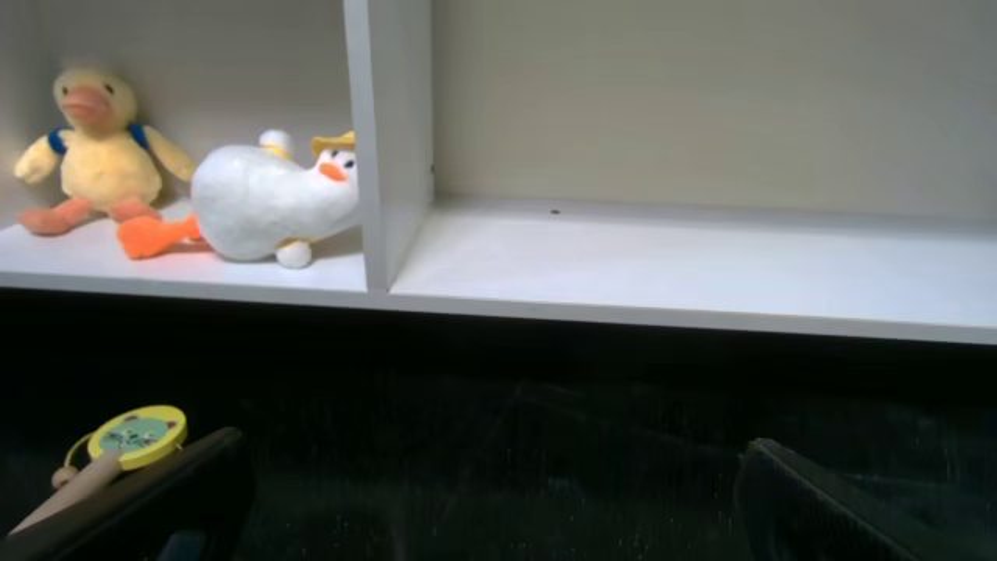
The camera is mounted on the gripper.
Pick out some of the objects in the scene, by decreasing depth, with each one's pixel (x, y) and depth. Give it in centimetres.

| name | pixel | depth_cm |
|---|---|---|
| yellow duck plush toy | [108, 165] | 37.6 |
| white duck plush toy | [251, 203] | 31.0 |
| yellow rattle drum | [142, 437] | 29.8 |

